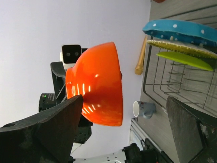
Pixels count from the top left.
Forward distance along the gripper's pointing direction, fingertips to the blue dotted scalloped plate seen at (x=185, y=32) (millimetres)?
168

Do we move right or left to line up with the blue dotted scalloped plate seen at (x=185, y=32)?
right

